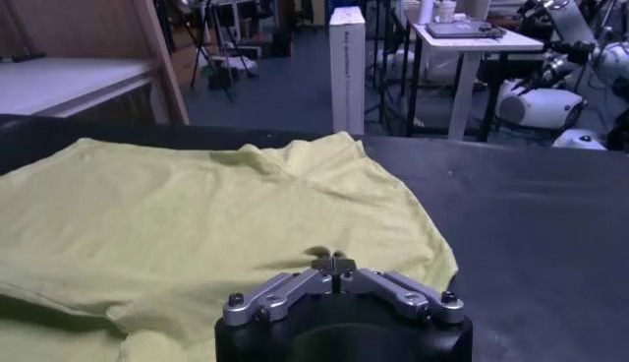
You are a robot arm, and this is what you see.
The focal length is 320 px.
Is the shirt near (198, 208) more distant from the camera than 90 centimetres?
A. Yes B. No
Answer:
B
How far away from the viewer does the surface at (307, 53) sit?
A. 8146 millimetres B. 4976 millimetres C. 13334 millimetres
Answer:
B
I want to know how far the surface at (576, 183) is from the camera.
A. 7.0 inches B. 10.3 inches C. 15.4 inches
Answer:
C
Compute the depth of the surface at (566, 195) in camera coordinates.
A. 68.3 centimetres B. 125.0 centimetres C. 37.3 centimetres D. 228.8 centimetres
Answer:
C
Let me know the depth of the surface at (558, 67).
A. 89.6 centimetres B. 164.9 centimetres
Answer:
B
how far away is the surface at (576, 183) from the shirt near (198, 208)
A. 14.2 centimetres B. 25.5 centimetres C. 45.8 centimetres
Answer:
C
